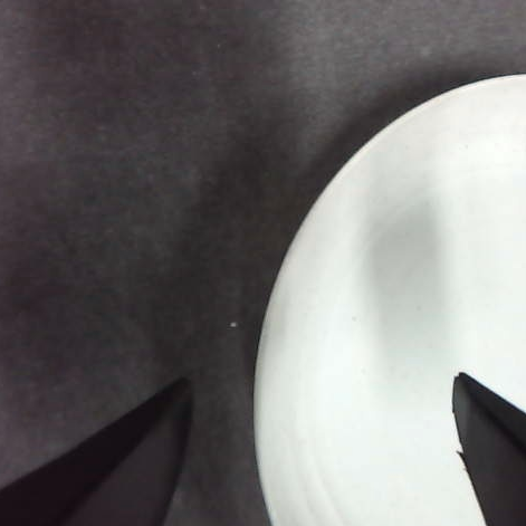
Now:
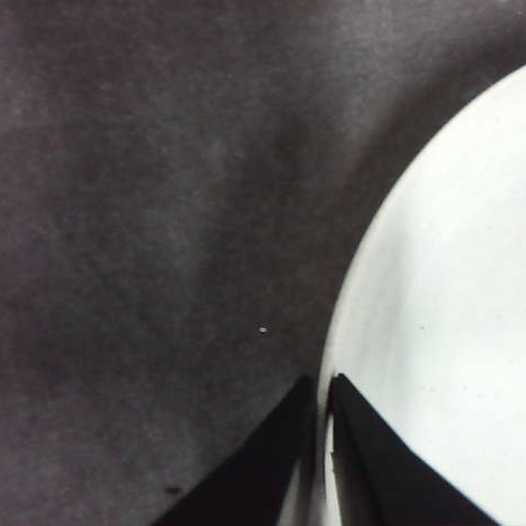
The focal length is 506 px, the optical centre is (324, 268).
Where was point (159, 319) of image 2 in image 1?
[145, 317]
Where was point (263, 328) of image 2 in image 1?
[233, 324]
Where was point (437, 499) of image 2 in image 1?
on the gripper
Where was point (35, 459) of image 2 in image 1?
[41, 437]
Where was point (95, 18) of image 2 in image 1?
[91, 73]
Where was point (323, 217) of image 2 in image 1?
[282, 230]
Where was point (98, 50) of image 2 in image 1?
[94, 99]
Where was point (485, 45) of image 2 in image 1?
[412, 89]
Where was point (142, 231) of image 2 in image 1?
[131, 244]
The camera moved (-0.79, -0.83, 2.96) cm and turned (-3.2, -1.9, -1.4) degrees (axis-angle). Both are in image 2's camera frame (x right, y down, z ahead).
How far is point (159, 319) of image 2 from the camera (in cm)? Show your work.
Match in image 1: (145, 317)
Lens distortion: small
With the camera's turn undone = (145, 317) rotated by (3.2, 1.9, 1.4) degrees = (163, 284)
Shift in y = 284 − 319 = -35 px
Pixels from centre = 284 − 268 = 16 px
Depth = (focal length × move down − pixels from centre × move ahead) ÷ shift = (506 × (-0.83) − 16 × 2.96) ÷ (-35) = (-419.98 − 47.36) ÷ (-35) = -467.34 ÷ (-35) = 13.4 cm
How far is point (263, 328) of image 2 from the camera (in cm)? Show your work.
Match in image 1: (233, 324)
Lens distortion: small
With the camera's turn undone = (233, 324) rotated by (3.2, 1.9, 1.4) degrees = (250, 293)
Shift in y = 293 − 328 = -35 px
Pixels from centre = 293 − 268 = 25 px
Depth = (focal length × move down − pixels from centre × move ahead) ÷ shift = (506 × (-0.83) − 25 × 2.96) ÷ (-35) = (-419.98 − 74) ÷ (-35) = -493.98 ÷ (-35) = 14.1 cm
